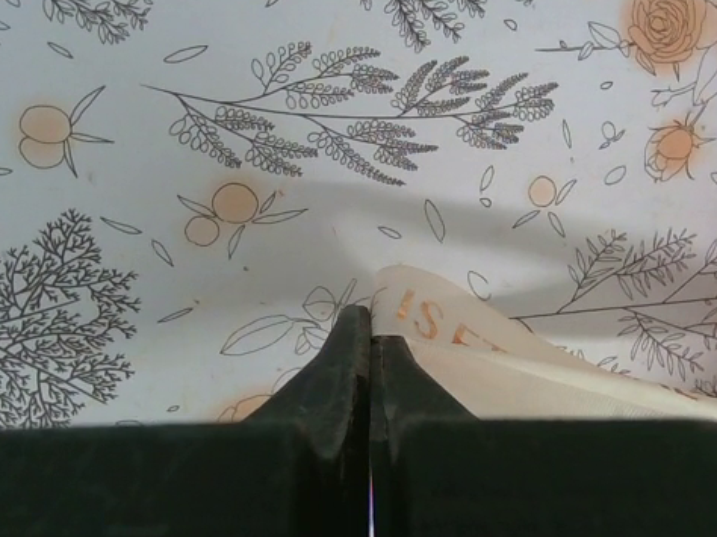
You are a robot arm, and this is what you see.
1. camera to the spot at pixel (369, 362) distance pls
[millimeters]
108
2. How much distance separates the camera from the spot at pixel (521, 117) in millimeters?
170
3. Is the spot at pixel (15, 312) more distant from the camera than 60mm?
yes
4. In this image, which is closer: the spot at pixel (164, 139) or the spot at pixel (495, 186)?
spot at pixel (164, 139)
5. What is the distance between the camera and the spot at pixel (616, 159) in millimeters?
180
6. How far do you reckon the spot at pixel (348, 112) is from the spot at pixel (616, 159) in millimeters?
86
7. distance from camera to the spot at pixel (348, 112) in millimeters?
157
